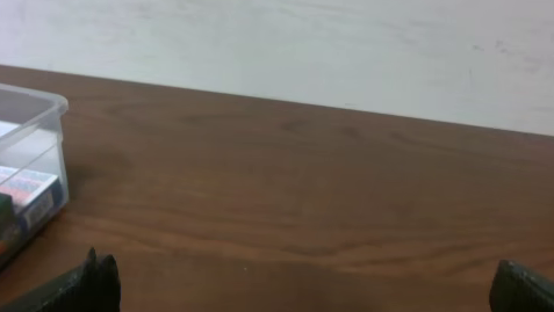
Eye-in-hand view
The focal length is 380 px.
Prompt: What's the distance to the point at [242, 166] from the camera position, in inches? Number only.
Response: 17.8

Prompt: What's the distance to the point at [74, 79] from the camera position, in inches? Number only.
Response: 24.0

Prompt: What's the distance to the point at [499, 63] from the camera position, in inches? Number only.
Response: 22.0

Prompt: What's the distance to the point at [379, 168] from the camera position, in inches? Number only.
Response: 18.8

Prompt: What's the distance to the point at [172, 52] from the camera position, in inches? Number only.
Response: 23.3

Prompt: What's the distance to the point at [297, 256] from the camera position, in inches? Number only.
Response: 13.2

